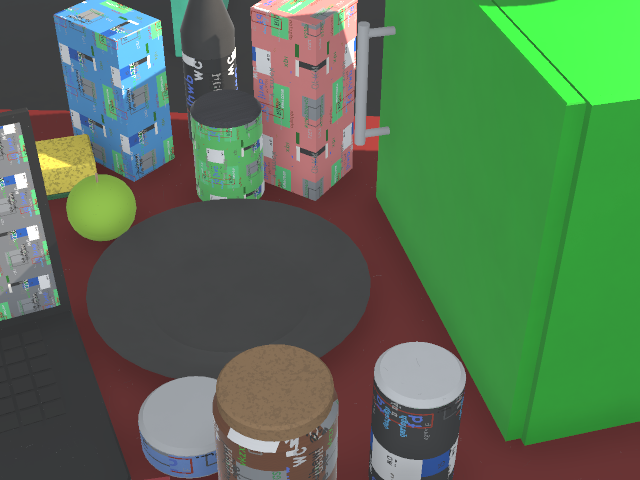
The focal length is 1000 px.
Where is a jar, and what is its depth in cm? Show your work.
Position in the image: (276, 416)
Edges: (213, 412), (337, 412)
Size in the image = 337 - 213 = 124 px
Physical size: about 8.6 cm
Distance = focal length * physical size / size in the image = 1000 * 8.6 / 124 = 69.4 cm
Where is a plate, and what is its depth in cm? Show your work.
Position in the image: (226, 285)
Edges: (89, 314), (363, 258)
Size in the image = sqrt((363 - 89)^2 + (314 - 258)^2) = 280 px
Physical size: about 26.4 cm
Distance = focal length * physical size / size in the image = 1000 * 26.4 / 280 = 94.3 cm
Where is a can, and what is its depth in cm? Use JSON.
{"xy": [180, 427], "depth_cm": 78.5}
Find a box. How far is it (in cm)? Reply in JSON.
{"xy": [305, 90], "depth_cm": 100.8}
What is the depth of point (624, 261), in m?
0.714
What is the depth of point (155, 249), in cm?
100.0
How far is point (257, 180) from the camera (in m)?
1.064
